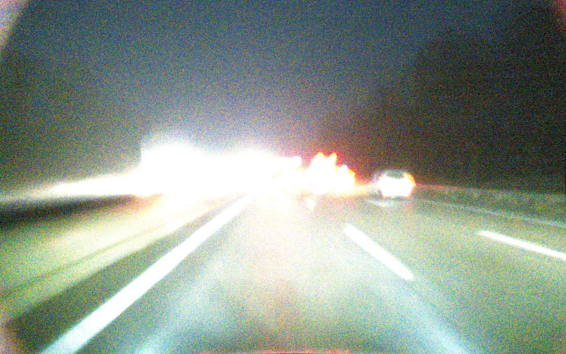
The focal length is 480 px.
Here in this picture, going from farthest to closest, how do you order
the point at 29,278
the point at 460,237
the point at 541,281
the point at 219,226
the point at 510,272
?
1. the point at 219,226
2. the point at 460,237
3. the point at 510,272
4. the point at 541,281
5. the point at 29,278

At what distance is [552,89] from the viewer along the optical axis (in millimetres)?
45940

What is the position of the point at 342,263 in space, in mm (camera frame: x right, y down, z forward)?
(975, 1519, 8460)

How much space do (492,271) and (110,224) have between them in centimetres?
655

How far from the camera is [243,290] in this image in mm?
6576

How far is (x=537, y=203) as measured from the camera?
24.8 m

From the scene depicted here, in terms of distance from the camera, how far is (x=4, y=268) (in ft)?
16.4

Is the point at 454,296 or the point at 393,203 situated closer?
the point at 454,296

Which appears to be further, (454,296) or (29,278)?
(454,296)

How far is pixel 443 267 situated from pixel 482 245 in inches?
127

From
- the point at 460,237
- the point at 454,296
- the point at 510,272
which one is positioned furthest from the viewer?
the point at 460,237

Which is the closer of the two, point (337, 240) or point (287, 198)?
point (337, 240)

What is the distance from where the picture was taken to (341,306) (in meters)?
5.78

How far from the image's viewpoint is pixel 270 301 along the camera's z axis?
6.15m

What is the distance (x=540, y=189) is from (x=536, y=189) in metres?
0.72

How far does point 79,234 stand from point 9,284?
1932 millimetres

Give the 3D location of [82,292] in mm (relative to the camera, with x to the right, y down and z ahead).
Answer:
(-2738, 1508, 6360)

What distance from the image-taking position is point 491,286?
23.0 ft

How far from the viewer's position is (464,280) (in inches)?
288

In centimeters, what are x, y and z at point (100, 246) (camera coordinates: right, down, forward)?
(-302, 112, 768)

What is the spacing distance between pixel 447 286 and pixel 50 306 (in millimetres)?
5302

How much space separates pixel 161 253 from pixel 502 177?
46.0 metres

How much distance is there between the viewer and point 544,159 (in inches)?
1882
